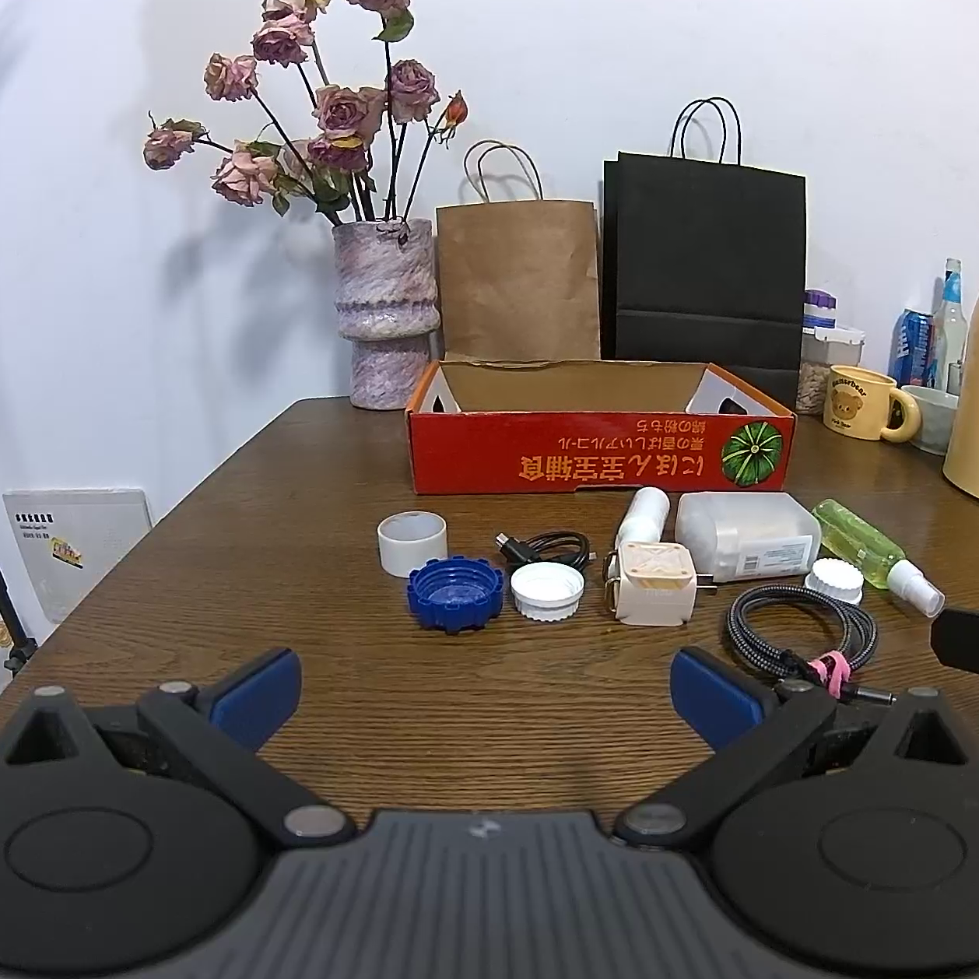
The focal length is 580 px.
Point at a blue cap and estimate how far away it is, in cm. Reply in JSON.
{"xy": [454, 593], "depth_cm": 32.2}
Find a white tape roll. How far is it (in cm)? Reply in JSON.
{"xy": [413, 542], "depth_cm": 35.2}
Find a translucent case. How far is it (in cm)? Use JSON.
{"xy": [748, 535], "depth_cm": 32.8}
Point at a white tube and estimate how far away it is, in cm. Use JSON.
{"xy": [643, 517], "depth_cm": 37.5}
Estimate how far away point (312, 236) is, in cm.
73.4
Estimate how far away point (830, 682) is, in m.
0.237
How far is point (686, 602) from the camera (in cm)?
29.9
